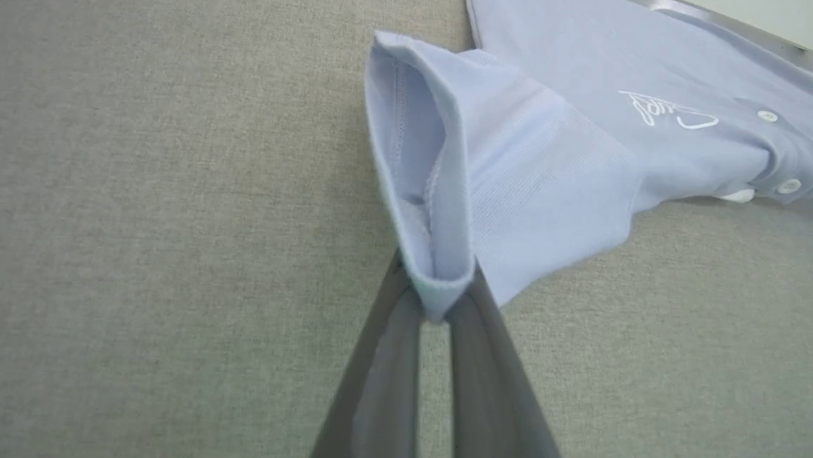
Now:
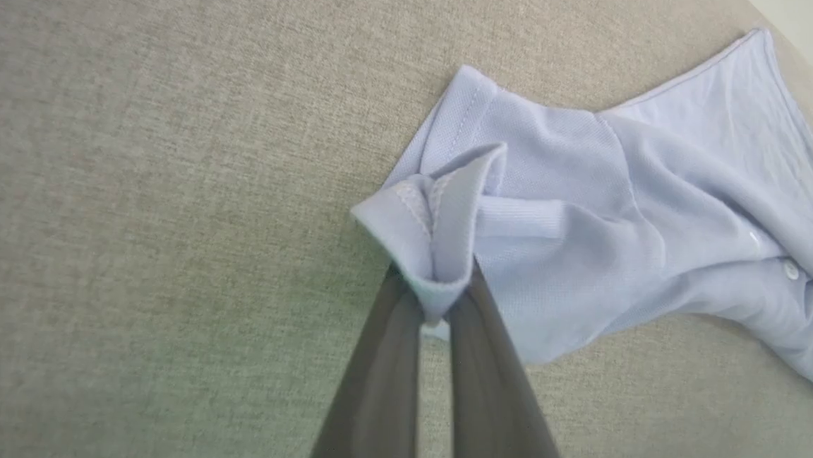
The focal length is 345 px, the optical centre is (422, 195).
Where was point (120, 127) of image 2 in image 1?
[216, 445]
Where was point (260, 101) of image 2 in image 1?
[322, 382]
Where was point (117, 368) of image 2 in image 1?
out of view
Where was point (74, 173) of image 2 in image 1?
out of view
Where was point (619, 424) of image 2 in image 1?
out of view
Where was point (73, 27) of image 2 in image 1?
[165, 364]
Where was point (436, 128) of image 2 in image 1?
hidden
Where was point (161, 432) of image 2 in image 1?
out of view
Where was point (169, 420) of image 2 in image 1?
out of view
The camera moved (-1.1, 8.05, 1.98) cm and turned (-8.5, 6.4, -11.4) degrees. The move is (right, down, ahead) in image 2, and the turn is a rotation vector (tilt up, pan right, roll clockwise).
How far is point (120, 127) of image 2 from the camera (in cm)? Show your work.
Same point in image 1: (216, 445)
Lens distortion: too large to triangulate
Depth ≈ 10.8 cm
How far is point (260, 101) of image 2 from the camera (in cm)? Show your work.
Same point in image 1: (322, 382)
Lens distortion: small
With the camera's turn undone = (322, 382) rotated by (8.5, -6.4, 11.4) degrees = (257, 301)
Parallax in y = 301 − 101 = 200 px
Pixels from centre = 301 − 195 = 106 px
Depth = (focal length × move down − pixels from centre × move ahead) ÷ parallax = (345 × 8.05 − 106 × 1.98) ÷ 200 = (2777.25 − 209.88) ÷ 200 = 2567.37 ÷ 200 = 12.8 cm
